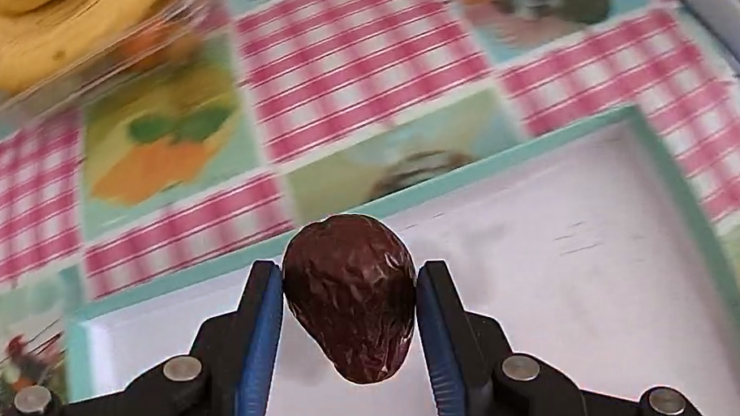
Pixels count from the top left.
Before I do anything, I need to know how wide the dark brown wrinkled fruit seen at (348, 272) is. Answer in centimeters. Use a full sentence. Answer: The dark brown wrinkled fruit seen at (348, 272) is approximately 3.1 centimeters in width.
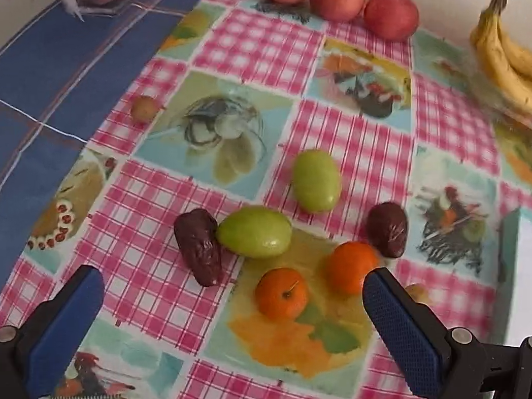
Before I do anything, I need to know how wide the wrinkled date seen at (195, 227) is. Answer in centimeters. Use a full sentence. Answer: The wrinkled date seen at (195, 227) is approximately 2.7 centimeters in width.
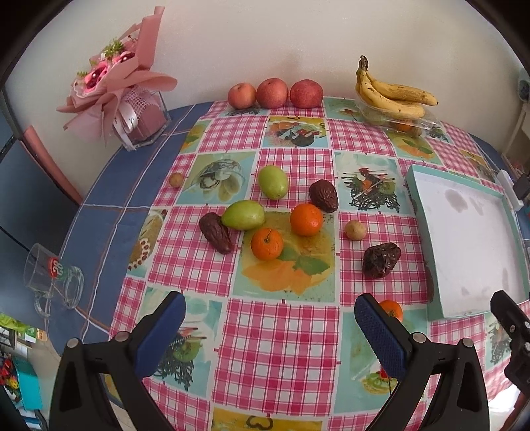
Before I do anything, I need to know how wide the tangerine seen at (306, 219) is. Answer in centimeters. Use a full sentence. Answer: The tangerine seen at (306, 219) is approximately 3.8 centimeters in width.
